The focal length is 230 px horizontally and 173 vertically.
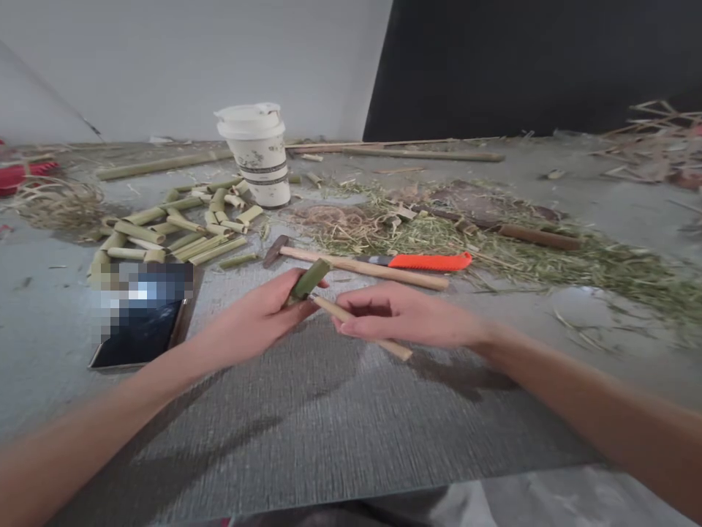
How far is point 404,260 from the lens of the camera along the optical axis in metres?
0.346

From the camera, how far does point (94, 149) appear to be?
50.6 centimetres

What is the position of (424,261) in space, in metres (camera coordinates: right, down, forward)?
(0.105, -0.005, 0.350)

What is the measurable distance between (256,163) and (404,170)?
0.372m

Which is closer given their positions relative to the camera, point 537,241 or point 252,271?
point 252,271

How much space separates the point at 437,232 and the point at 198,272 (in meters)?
0.388

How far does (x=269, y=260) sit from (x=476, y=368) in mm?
303

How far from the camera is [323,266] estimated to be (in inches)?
8.97

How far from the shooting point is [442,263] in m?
0.354

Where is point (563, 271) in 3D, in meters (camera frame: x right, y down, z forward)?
(0.315, 0.016, 0.382)

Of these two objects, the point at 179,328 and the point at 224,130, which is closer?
the point at 179,328

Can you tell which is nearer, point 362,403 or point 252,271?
point 362,403

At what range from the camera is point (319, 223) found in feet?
1.307

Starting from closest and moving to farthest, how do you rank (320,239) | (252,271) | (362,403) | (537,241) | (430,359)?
(362,403) → (430,359) → (252,271) → (320,239) → (537,241)

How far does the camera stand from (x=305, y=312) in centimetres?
22.2

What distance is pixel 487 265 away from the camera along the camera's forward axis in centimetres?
37.2

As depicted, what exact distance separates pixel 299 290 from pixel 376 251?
0.173 meters

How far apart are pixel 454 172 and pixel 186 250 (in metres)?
0.606

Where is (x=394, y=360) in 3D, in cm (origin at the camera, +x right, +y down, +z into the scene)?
(4.6, 14.1, 26.0)

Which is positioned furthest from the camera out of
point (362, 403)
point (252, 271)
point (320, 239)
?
point (320, 239)

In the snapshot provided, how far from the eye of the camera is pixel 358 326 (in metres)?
0.189

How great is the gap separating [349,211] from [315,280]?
244 mm

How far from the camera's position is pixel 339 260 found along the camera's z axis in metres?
0.334
